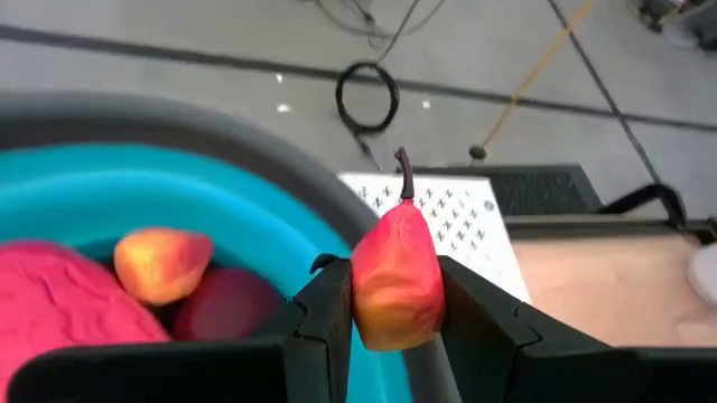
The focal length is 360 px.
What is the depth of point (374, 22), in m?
2.012
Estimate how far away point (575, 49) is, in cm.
263.6
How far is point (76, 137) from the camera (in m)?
0.117
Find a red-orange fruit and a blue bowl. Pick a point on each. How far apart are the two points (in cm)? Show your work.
Red-orange fruit: at (394, 274), depth ~ 9.1 cm
Blue bowl: at (133, 190), depth ~ 13.6 cm
Offset across the image ~ 9.7 cm
Depth offset = 13.6 - 9.1 = 4.5 cm
Straight-line distance = sqrt(offset across the image**2 + depth offset**2) = sqrt(9.7**2 + 4.5**2) = 10.7 cm
